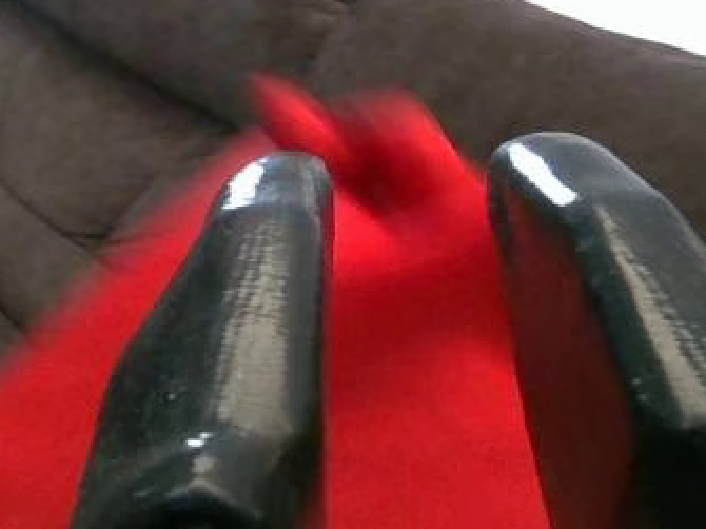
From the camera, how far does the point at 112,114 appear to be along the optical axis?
89.3 centimetres

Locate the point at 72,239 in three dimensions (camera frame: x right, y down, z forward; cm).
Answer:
(-30.1, -2.8, 89.2)

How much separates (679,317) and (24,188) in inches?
38.08

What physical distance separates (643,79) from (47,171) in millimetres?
645

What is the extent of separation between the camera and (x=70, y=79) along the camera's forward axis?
0.941m

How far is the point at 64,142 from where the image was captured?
3.007ft

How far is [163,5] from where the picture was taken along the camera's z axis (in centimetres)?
84.1

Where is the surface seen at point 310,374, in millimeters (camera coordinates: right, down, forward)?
(-3, 8, 62)

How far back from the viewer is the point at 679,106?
0.536m

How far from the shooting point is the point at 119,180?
0.870m

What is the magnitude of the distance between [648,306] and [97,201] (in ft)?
2.842

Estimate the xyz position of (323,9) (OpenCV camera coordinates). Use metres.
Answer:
(-0.027, -0.235, 0.767)

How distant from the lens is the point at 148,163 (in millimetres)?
857

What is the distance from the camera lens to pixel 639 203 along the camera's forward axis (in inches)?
2.96

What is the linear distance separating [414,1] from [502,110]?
0.525 feet

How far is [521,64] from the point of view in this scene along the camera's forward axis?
0.610 metres
